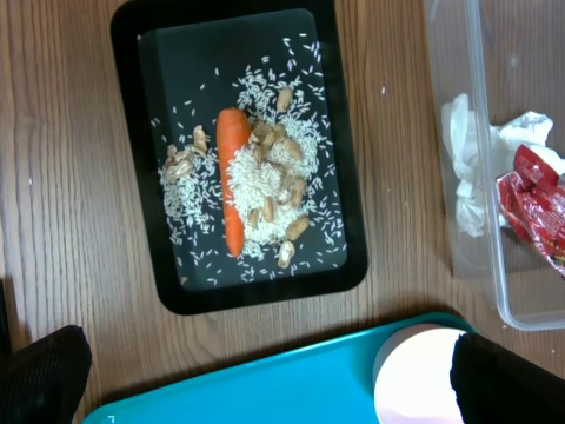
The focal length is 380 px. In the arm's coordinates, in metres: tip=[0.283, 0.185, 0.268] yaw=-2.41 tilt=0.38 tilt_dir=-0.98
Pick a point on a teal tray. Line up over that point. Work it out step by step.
Teal tray: at (308, 384)
Where the gripper would land: (255, 227)
Error right in the image ≈ 0.055 m
Error up in the image ≈ -0.159 m
Image right, in the arm's axes = (cos(yaw), sin(yaw)) = (cos(-2.41), sin(-2.41)) = (-0.744, -0.668)
Image up, in the arm's axes = (-sin(yaw), cos(yaw)) = (0.668, -0.744)
Move = error right × image right + error up × image up = 0.055 × (-0.744, -0.668) + (-0.159) × (0.668, -0.744) = (-0.147, 0.082) m
New position = tip + move = (0.283, 0.185) + (-0.147, 0.082) = (0.136, 0.267) m
Length of the move = √((-0.147)² + 0.082²) = 0.168 m
Already lined up (within 0.02 m)? 0.168 ≥ 0.02, so no
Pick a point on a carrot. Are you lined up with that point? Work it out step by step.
Carrot: at (232, 128)
Where the gripper would land: (255, 227)
Error right in the image ≈ -0.020 m
Error up in the image ≈ 0.087 m
Image right, in the arm's axes = (cos(yaw), sin(yaw)) = (cos(-2.41), sin(-2.41)) = (-0.744, -0.668)
Image up, in the arm's axes = (-sin(yaw), cos(yaw)) = (0.668, -0.744)
Move = error right × image right + error up × image up = -0.020 × (-0.744, -0.668) + 0.087 × (0.668, -0.744) = (0.073, -0.051) m
New position = tip + move = (0.283, 0.185) + (0.073, -0.051) = (0.356, 0.134) m
Length of the move = √(0.073² + (-0.051)²) = 0.089 m
Lined up (within 0.02 m)? 0.089 ≥ 0.02, so no
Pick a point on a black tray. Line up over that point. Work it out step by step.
Black tray: at (170, 58)
Where the gripper would land: (255, 227)
Error right in the image ≈ -0.079 m
Error up in the image ≈ 0.154 m
Image right, in the arm's axes = (cos(yaw), sin(yaw)) = (cos(-2.41), sin(-2.41)) = (-0.744, -0.668)
Image up, in the arm's axes = (-sin(yaw), cos(yaw)) = (0.668, -0.744)
Move = error right × image right + error up × image up = -0.079 × (-0.744, -0.668) + 0.154 × (0.668, -0.744) = (0.162, -0.062) m
New position = tip + move = (0.283, 0.185) + (0.162, -0.062) = (0.445, 0.123) m
Length of the move = √(0.162² + (-0.062)²) = 0.173 m
Already lined up (within 0.02 m)? 0.173 ≥ 0.02, so no
